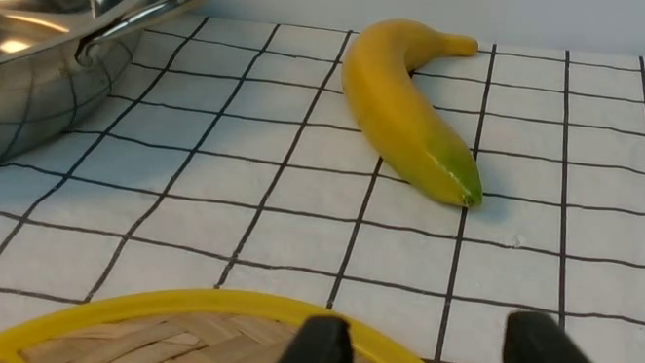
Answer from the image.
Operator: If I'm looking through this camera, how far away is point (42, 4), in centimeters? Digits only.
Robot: 58.3
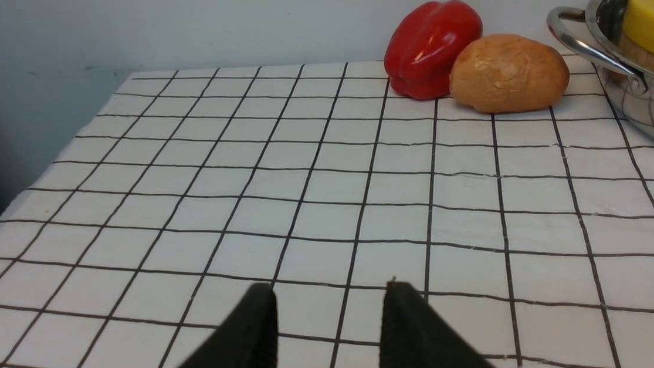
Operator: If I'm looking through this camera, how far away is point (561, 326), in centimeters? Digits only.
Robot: 27.6
